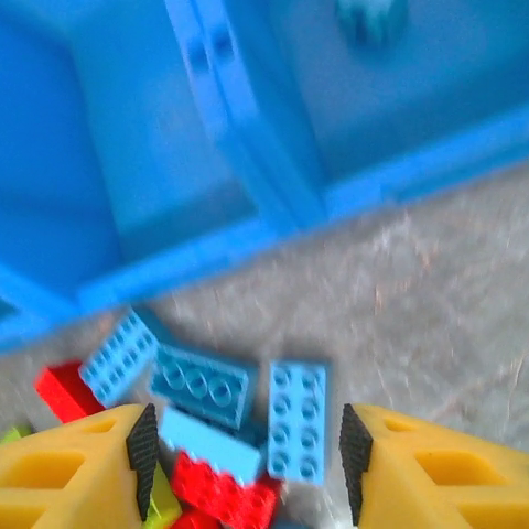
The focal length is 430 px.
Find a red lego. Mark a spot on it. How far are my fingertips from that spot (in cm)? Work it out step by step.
Where the fingertips would meet: at (248, 422), depth ≈ 9.3 cm
Red lego: at (60, 386), depth ≈ 28.8 cm
Ahead = object depth − fingertip depth = 28.8 − 9.3 = 19.5 cm
Right of the fingertips ≈ -12.6 cm
Down from the fingertips ≈ 4.9 cm
Straight-line distance = √(ahead² + right² + down²) = √(19.5² + (-12.6)² + 4.9²) = 23.7 cm
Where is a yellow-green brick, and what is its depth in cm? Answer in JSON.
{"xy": [165, 509], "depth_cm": 25.6}
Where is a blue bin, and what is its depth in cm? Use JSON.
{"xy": [121, 148], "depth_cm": 30.9}
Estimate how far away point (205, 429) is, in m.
0.246
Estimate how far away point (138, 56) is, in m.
0.307
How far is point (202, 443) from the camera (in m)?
0.246
